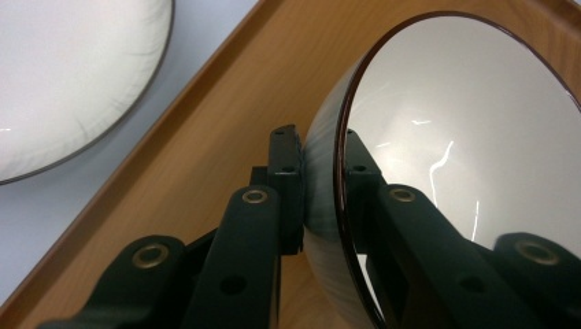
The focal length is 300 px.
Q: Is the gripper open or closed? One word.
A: Closed
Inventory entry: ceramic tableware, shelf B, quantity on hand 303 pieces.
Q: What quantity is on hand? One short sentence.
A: The quantity on hand is 303 pieces.
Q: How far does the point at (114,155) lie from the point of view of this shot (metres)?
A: 0.157 m
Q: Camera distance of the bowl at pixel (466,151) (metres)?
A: 0.153 m
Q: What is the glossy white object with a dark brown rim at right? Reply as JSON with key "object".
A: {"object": "bowl"}
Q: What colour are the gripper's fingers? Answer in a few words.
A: Black or very dark
